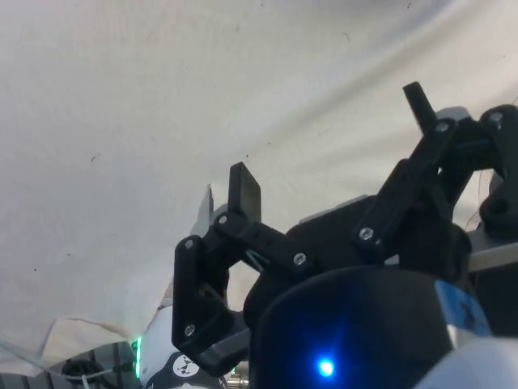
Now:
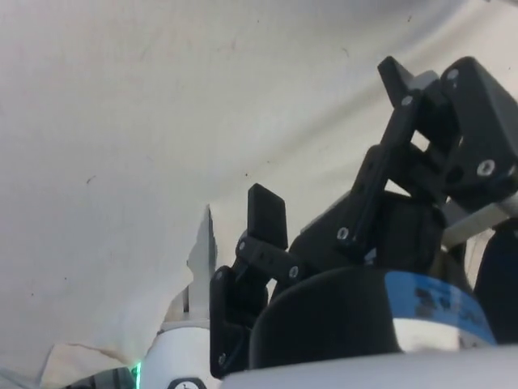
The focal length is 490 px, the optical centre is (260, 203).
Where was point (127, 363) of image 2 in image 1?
[128, 337]
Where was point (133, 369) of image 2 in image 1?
[134, 343]
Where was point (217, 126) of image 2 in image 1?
[219, 107]
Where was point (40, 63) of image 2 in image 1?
[48, 42]
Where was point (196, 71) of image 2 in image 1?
[200, 53]
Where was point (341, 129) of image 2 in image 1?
[340, 113]
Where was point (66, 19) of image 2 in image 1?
[74, 0]
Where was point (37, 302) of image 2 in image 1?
[40, 277]
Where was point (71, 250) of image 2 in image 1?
[74, 226]
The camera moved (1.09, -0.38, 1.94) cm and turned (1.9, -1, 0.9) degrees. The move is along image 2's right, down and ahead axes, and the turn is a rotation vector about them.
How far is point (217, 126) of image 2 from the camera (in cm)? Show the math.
Match in image 1: (219, 107)
Lens distortion: small
Without the rotation = (219, 107) rotated by (-1.9, 1, -0.9) degrees = (226, 124)
Parallax in x = 226 - 217 = 9 px, too small to triangulate
Depth: about 60.4 cm
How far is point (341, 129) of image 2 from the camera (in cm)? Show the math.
Match in image 1: (340, 113)
Lens distortion: small
Without the rotation = (340, 113) rotated by (-1.9, 1, -0.9) degrees = (347, 128)
Parallax in x = 347 - 341 = 6 px, too small to triangulate
Depth: about 62.4 cm
